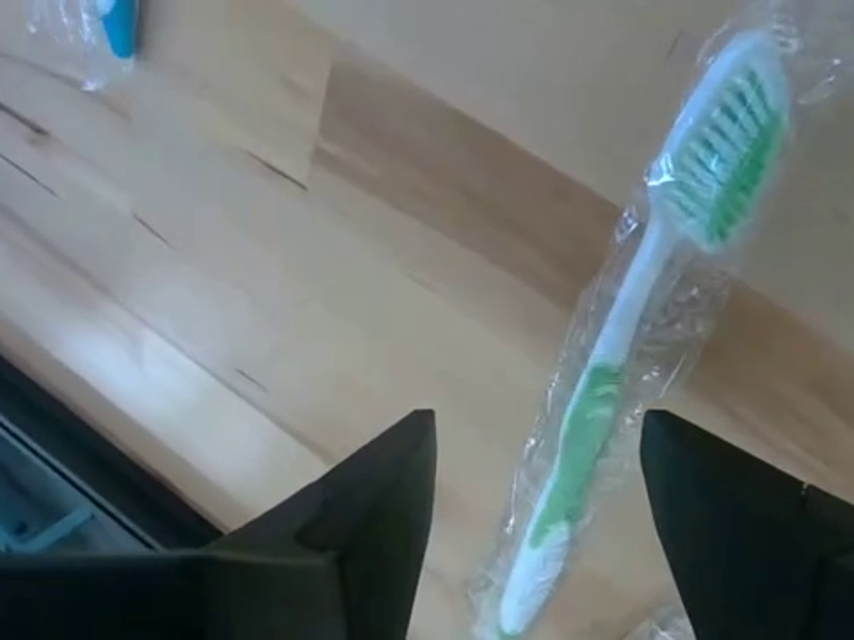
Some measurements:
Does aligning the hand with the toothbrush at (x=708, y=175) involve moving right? yes
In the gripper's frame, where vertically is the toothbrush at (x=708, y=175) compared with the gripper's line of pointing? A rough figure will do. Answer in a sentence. The up/down move of the end effector in its own frame that lines it up with the toothbrush at (x=708, y=175) is 46 millimeters up.
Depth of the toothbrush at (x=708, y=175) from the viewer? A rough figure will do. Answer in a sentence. In camera coordinates, the toothbrush at (x=708, y=175) has a depth of 98 millimeters.
